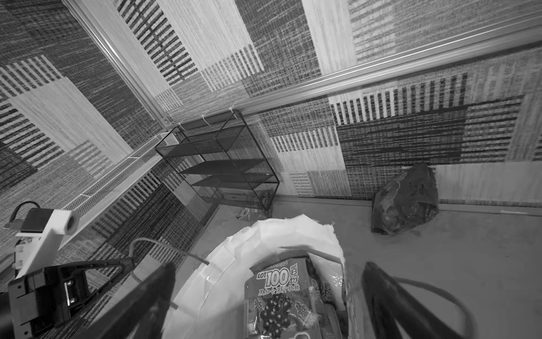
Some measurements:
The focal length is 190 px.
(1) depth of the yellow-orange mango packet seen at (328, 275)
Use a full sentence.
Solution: The depth of the yellow-orange mango packet seen at (328, 275) is 0.326 metres.
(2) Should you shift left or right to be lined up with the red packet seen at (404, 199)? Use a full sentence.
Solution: Compared with the jaws, the red packet seen at (404, 199) is off to the right.
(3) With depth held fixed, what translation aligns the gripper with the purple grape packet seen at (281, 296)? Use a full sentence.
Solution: The in-plane displacement between the gripper axis and the purple grape packet seen at (281, 296) amounts to 0.025 metres to the right and 0.229 metres down.
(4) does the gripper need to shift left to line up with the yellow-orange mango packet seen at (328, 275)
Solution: No.
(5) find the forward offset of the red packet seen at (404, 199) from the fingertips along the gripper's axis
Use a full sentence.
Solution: The approach depth from the fingertips to the red packet seen at (404, 199) is about 0.279 metres.
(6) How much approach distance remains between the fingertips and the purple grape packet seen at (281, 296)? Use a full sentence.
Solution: The axial distance from the jaws to the purple grape packet seen at (281, 296) is 0.128 metres.
